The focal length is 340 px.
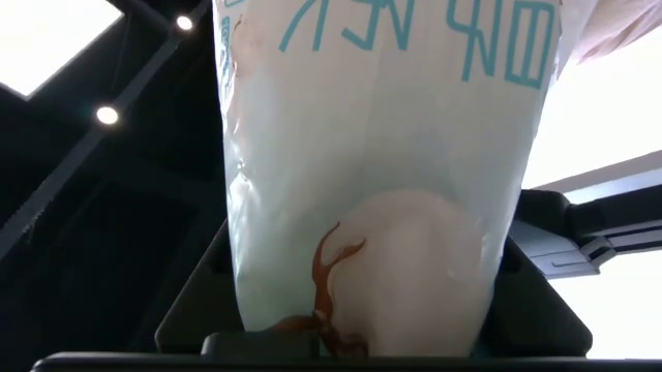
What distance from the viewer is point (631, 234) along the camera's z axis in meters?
0.249

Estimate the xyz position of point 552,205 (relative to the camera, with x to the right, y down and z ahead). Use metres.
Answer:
(0.189, 0.014, 0.283)

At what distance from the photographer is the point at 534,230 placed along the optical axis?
278mm

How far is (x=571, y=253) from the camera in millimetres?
273

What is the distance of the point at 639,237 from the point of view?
251mm

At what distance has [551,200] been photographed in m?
0.287

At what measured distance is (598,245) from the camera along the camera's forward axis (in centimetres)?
26.3

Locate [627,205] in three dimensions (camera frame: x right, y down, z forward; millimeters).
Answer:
(226, 13, 254)

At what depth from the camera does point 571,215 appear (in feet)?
0.898

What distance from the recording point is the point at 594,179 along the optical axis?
1893mm

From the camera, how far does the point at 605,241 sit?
26.0 centimetres
